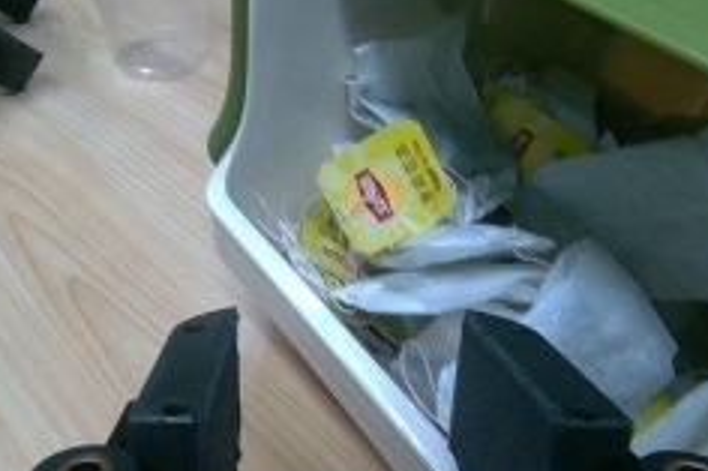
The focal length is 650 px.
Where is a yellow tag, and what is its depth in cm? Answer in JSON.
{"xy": [388, 193], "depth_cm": 17.3}
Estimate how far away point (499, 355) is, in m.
0.09
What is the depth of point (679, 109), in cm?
19.6
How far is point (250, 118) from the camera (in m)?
0.17
